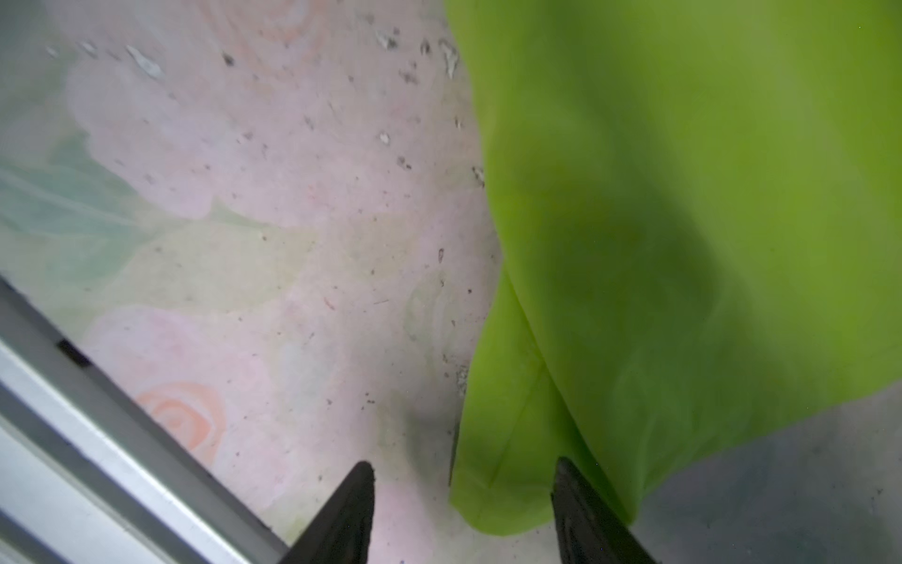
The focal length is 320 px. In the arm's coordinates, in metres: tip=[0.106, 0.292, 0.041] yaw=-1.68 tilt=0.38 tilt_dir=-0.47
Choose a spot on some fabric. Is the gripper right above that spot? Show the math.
Fabric: pixel (690, 132)
Going straight down, the gripper lands at: (444, 421)
Offset right in the image ≈ 0.094 m
Offset up in the image ≈ 0.104 m
Image right, in the arm's axes = (cos(yaw), sin(yaw)) = (cos(-1.68), sin(-1.68)) = (-0.109, -0.994)
Image up, in the arm's axes = (-sin(yaw), cos(yaw)) = (0.994, -0.109)
Move = offset right * image right + offset up * image up = 0.094 * (-0.109, -0.994) + 0.104 * (0.994, -0.109) = (0.093, -0.105) m
Target = tip + move = (0.106, 0.292) + (0.093, -0.105) = (0.199, 0.187) m
Distance to move = sqrt(0.093^2 + (-0.105)^2) = 0.140 m
Lined up (within 0.02 m)? 0.140 >= 0.02, so no
